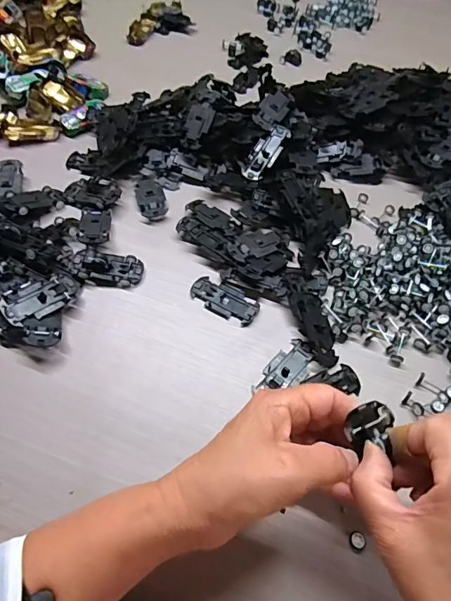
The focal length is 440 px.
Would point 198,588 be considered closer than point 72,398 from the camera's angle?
Yes

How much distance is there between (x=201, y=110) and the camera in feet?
1.536

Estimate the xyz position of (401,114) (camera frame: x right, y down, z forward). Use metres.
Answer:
(0.201, -0.212, 0.502)

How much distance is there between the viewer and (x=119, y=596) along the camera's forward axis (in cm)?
24.5

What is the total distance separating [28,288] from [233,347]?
0.184 meters

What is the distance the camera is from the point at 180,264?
0.426m

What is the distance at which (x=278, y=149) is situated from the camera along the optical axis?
46.6cm

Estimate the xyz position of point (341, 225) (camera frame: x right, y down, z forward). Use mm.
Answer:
(118, -77, 445)

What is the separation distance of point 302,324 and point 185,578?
0.208 m

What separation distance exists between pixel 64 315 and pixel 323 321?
22.6 centimetres

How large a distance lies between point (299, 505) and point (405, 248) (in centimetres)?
24.5

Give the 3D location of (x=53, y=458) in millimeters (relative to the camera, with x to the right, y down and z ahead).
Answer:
(-127, 117, 324)

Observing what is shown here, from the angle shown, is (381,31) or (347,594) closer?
(347,594)

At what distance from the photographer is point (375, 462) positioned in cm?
25.4

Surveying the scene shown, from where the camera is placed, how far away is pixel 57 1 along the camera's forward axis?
68.2cm

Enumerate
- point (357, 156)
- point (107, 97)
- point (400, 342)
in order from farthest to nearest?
point (107, 97), point (357, 156), point (400, 342)

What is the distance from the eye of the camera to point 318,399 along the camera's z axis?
0.276m

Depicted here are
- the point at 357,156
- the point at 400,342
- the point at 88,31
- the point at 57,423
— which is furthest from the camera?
the point at 88,31

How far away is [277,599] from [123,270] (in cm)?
28.6

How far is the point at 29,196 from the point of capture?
17.96 inches

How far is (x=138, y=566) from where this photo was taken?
0.779 ft

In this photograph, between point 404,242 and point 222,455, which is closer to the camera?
point 222,455

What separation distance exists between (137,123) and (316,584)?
18.04 inches
